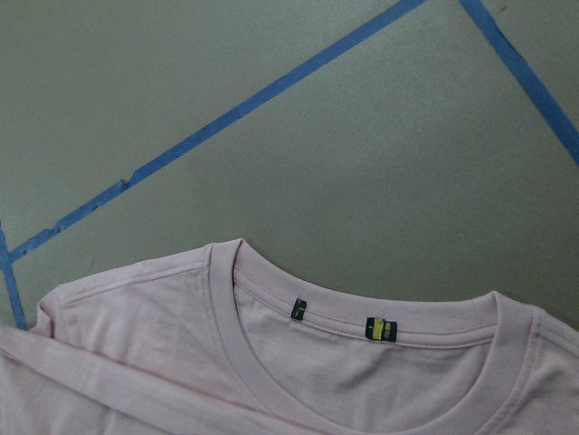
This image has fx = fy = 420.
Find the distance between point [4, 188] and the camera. The camera is 35.7 centimetres from point [4, 188].
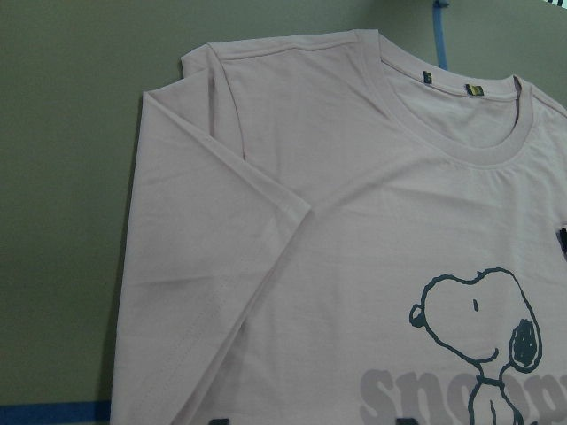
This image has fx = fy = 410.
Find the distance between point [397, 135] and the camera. The camera is 33.6 centimetres from point [397, 135].
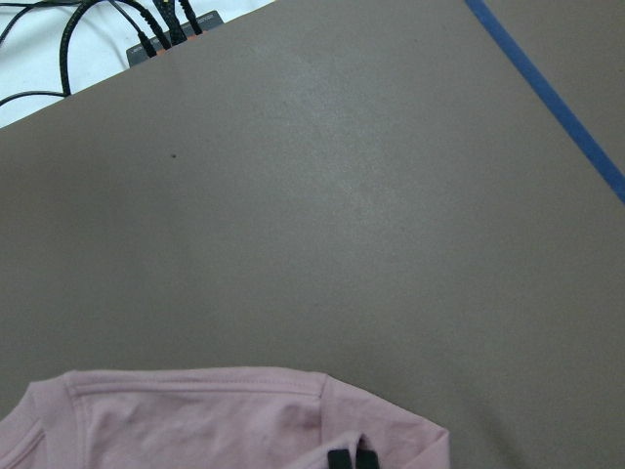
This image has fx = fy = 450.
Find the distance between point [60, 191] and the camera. The camera is 27.8 centimetres from point [60, 191].
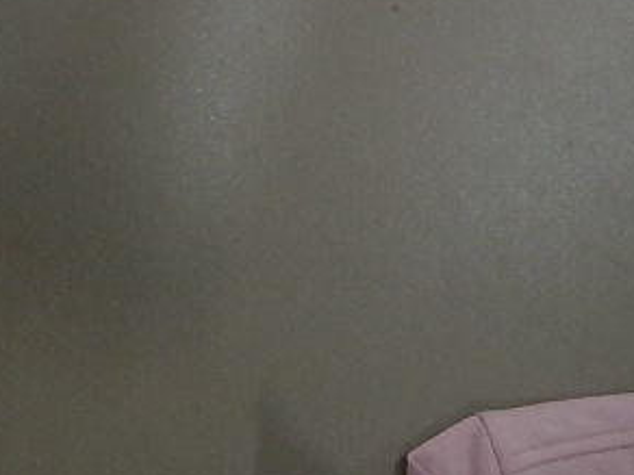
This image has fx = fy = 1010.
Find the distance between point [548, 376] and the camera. The camera is 29.2 centimetres from point [548, 376].
